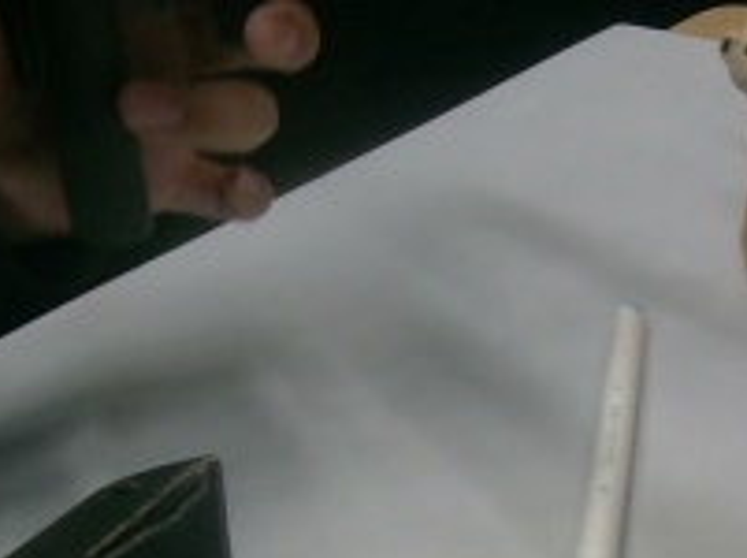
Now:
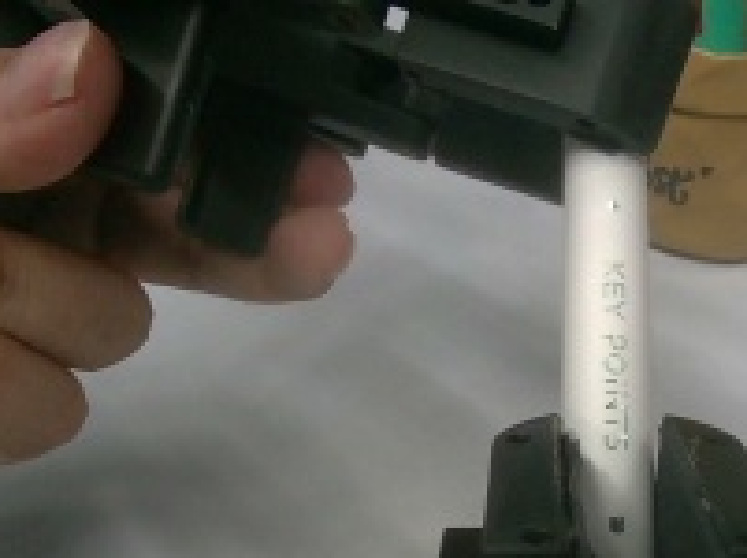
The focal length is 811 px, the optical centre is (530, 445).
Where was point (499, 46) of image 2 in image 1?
moved
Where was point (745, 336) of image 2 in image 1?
out of view
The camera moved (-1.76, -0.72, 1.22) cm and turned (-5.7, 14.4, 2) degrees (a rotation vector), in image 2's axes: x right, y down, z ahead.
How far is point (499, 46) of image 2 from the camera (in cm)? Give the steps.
Match in image 1: it moved, so can't triangulate
Depth by eye ≈ 11.3 cm
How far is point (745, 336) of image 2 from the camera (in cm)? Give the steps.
Match in image 1: out of view, so can't triangulate
Depth by eye ≈ 26.4 cm
